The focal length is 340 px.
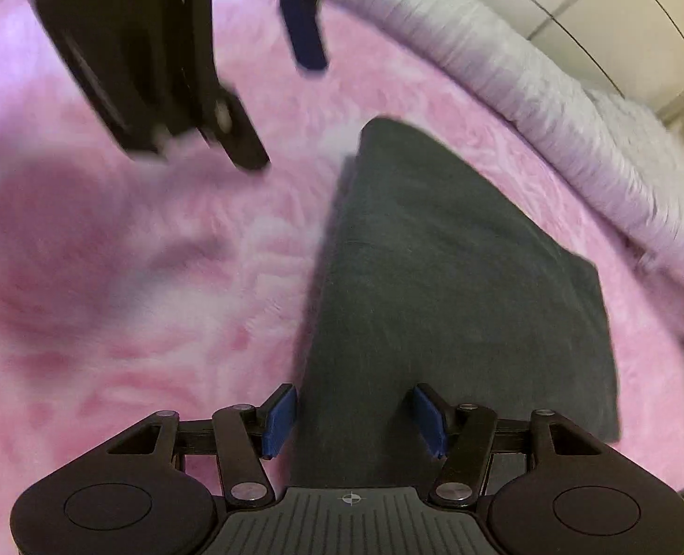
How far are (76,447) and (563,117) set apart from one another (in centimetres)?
68.0

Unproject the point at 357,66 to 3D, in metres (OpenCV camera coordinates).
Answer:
(0.017, -0.230, 0.324)

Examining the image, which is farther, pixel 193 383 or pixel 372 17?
pixel 372 17

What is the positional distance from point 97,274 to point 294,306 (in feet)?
0.343

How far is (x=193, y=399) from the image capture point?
0.135 meters

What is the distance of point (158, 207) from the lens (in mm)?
166

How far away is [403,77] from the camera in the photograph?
363 mm

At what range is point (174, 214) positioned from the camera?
169 millimetres

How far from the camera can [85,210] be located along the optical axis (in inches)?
5.73

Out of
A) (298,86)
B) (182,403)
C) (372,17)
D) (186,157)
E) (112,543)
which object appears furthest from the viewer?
(372,17)

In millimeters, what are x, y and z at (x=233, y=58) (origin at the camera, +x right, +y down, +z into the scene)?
(-94, -197, 250)

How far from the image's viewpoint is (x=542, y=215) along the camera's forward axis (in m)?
0.402

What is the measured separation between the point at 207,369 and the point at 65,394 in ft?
0.229

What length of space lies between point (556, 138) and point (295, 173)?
481 millimetres

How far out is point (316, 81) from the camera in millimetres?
279

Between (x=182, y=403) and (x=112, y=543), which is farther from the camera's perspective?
(x=182, y=403)

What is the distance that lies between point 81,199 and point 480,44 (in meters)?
0.540

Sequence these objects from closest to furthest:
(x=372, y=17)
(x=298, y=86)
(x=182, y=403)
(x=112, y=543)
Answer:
(x=112, y=543)
(x=182, y=403)
(x=298, y=86)
(x=372, y=17)

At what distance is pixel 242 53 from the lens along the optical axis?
25.8cm

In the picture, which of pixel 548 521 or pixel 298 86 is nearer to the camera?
pixel 548 521

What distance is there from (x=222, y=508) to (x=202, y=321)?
4.52 inches

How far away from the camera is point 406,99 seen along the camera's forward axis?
0.338m

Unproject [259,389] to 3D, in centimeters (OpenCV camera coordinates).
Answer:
(-3.9, 5.2, 15.3)
